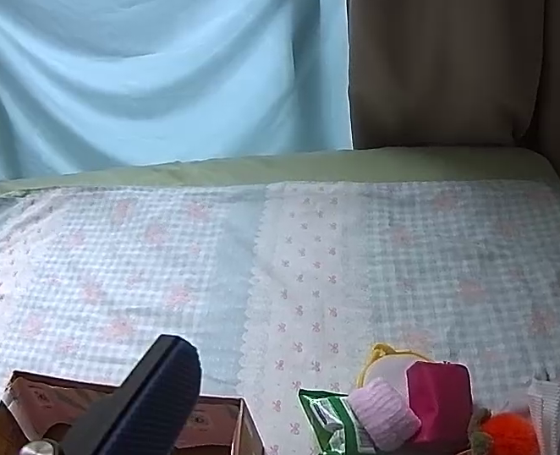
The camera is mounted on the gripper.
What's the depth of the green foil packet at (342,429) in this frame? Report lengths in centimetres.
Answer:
52.3 centimetres.
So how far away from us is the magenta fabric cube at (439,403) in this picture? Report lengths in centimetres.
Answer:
51.0 centimetres.
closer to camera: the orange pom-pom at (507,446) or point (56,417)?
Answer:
The orange pom-pom at (507,446).
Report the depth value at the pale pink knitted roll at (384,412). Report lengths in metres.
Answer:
0.514 metres.
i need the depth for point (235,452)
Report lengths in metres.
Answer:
0.473 metres.
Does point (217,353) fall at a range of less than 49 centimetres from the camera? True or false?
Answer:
False.
